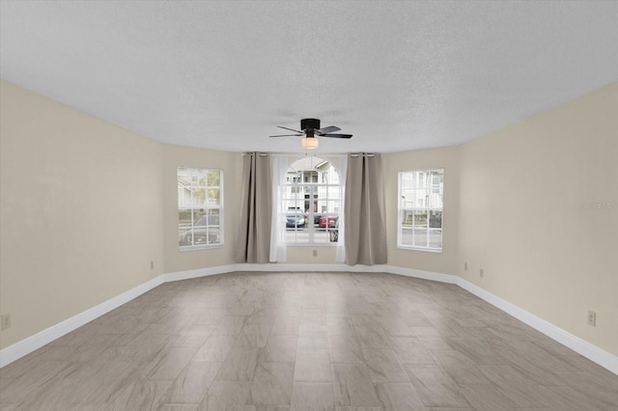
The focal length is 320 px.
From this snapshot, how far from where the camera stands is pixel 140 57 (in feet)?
7.57

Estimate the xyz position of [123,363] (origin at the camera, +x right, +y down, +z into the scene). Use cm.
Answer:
(-167, 142, 290)

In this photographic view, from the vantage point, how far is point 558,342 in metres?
3.36

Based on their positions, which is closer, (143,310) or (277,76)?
(277,76)

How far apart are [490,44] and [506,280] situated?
3411mm

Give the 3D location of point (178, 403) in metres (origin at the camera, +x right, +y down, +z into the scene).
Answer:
(-0.94, 1.43, 2.33)

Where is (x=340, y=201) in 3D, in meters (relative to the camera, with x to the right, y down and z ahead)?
(0.66, -0.09, 6.84)

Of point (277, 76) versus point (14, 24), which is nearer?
point (14, 24)

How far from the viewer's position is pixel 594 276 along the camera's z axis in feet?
9.92

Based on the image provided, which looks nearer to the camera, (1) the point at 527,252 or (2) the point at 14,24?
(2) the point at 14,24

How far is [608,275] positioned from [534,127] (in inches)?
71.6

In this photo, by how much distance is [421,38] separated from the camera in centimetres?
202

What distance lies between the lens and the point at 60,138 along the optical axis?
3.51 meters

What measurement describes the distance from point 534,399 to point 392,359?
1081 mm

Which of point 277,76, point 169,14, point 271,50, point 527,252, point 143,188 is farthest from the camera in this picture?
point 143,188

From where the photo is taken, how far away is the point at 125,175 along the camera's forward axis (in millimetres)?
4723

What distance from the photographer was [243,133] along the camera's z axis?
15.9 feet

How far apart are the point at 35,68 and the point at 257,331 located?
10.3 ft

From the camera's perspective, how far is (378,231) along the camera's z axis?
665cm

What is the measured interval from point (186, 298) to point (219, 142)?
2617 mm

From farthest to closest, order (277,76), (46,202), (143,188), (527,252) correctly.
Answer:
1. (143,188)
2. (527,252)
3. (46,202)
4. (277,76)

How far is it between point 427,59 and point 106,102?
126 inches

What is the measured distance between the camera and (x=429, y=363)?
2.93 metres
